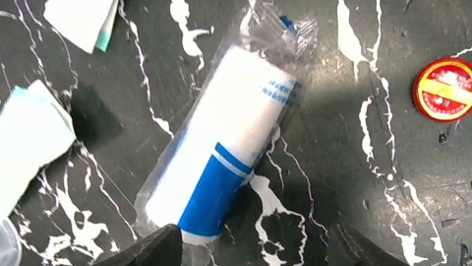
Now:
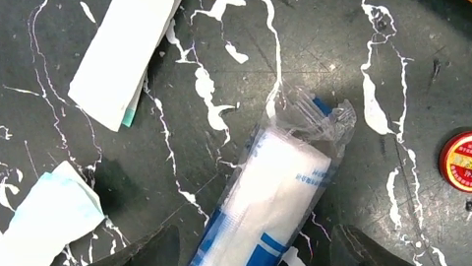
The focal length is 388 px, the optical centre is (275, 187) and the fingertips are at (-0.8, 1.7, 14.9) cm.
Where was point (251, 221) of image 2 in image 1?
[210, 135]
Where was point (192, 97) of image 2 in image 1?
[166, 21]
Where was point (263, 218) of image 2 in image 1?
[221, 132]
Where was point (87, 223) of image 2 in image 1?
[59, 145]
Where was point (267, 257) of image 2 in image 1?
[225, 172]
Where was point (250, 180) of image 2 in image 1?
[211, 94]
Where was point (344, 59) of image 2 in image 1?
out of view
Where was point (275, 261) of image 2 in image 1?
[237, 181]
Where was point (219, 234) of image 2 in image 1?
[178, 146]
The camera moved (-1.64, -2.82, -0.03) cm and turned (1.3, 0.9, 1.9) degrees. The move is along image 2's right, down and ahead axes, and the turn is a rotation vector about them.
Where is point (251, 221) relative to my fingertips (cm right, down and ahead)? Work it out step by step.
Same point in image 1: (210, 135)
Lens distortion: small
Without the rotation = (210, 135) rotated by (-1.3, -0.9, -1.9) degrees = (202, 146)
Shift in y = 146 - 221 = -75 px
Pixels from centre = 146 - 187 = -41 px
Depth = (focal length * move down - pixels from centre * move ahead) / shift = (388 * (-2.82) - (-41) * (-0.03)) / (-75) = (-1094.16 - 1.23) / (-75) = -1095.39 / (-75) = 14.6 cm
Right of the camera = (x - centre x) * depth / focal length = (251 - 275) * 14.6 / 388 = -0.9 cm
Down from the camera = (y - centre y) * depth / focal length = (221 - 187) * 14.6 / 388 = 1.3 cm
From the fingertips = (right, down, depth) - fingertips = (-0.9, 1.3, 14.6) - (-0.8, 1.7, 14.9) = (-0.1, -0.4, -0.3) cm
Would the fingertips close on that exact spot? yes
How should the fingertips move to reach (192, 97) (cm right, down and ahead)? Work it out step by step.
Same point in image 1: (166, 21)
Lens distortion: small
Without the rotation = (166, 21) rotated by (-1.3, -0.9, -1.9) degrees = (155, 34)
Shift in y = 34 - 97 = -63 px
Pixels from centre = 34 - 187 = -153 px
Depth = (focal length * move down - pixels from centre * move ahead) / shift = (388 * (-2.82) - (-153) * (-0.03)) / (-63) = (-1094.16 - 4.59) / (-63) = -1098.75 / (-63) = 17.4 cm
Right of the camera = (x - centre x) * depth / focal length = (192 - 275) * 17.4 / 388 = -3.7 cm
Down from the camera = (y - centre y) * depth / focal length = (97 - 187) * 17.4 / 388 = -4.0 cm
From the fingertips = (right, down, depth) - fingertips = (-3.7, -4.0, 17.4) - (-0.8, 1.7, 14.9) = (-2.9, -5.7, 2.5) cm
Would the fingertips close on that exact spot? no
